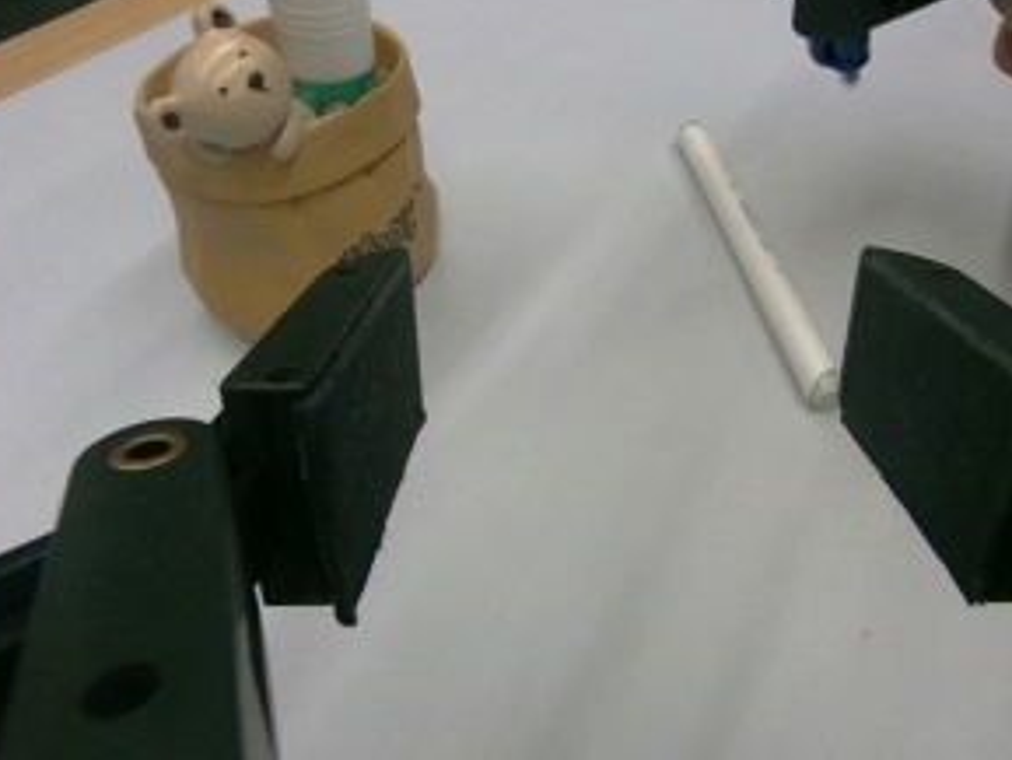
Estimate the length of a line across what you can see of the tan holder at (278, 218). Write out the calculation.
Actual size ≈ 7.4 cm
Edges: (175, 209), (418, 129)
Apparent size = √((418 − 175)² + (209 − 129)²) = 256 px
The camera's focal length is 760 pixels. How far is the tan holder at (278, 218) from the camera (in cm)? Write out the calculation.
Depth = focal length × actual size / apparent size = 760 × 7.4 / 256 = 22.0 cm
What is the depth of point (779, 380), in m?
0.243
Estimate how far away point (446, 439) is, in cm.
22.8
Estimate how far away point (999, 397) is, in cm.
7.9
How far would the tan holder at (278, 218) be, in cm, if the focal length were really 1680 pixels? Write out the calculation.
Depth = focal length × actual size / apparent size = 1680 × 7.4 / 256 = 48.6 cm
